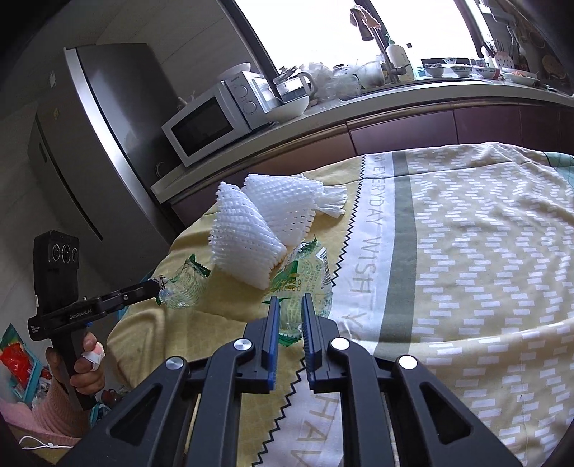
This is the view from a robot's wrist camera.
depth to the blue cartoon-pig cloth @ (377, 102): No blue cartoon-pig cloth visible
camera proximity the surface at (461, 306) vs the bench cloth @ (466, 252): The surface at (461, 306)
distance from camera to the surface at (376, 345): 13.0 centimetres
